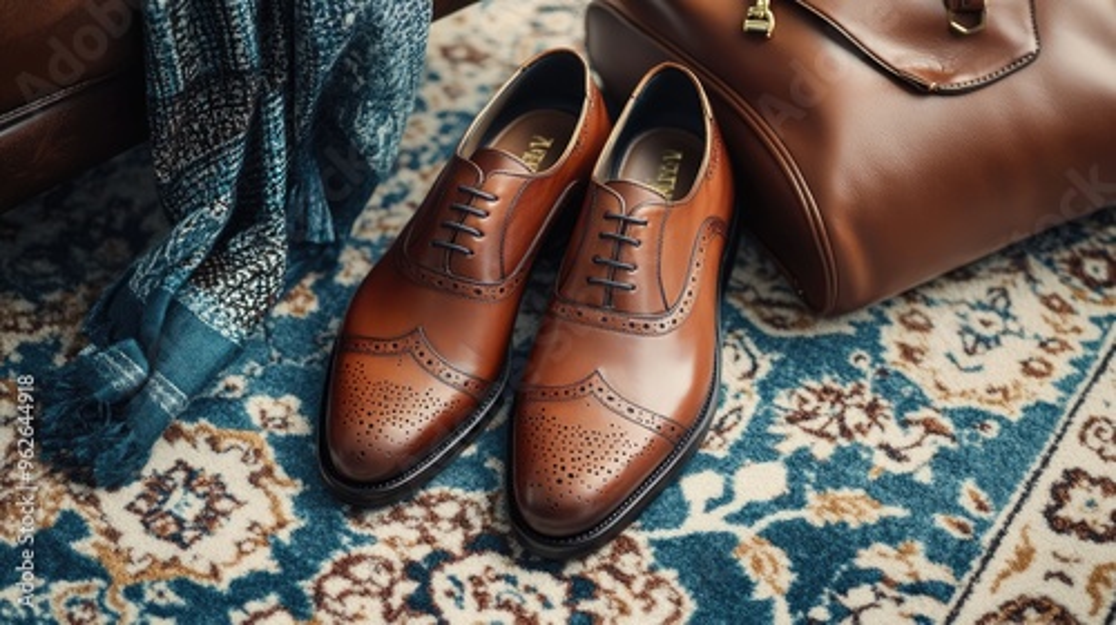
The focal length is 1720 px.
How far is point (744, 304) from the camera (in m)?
1.038
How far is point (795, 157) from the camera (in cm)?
95.6
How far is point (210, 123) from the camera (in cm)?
96.1
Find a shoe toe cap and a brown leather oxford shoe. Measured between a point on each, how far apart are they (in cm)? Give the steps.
Shoe toe cap: at (579, 465), depth ≈ 89.7 cm
Brown leather oxford shoe: at (626, 329), depth ≈ 93.0 cm
Gap in the image plane ≈ 7.5 cm
Depth gap = 93.0 - 89.7 = 3.3 cm
Distance = √(gap in the image plane² + depth gap²) = √(7.5² + 3.3²) = 8.2 cm
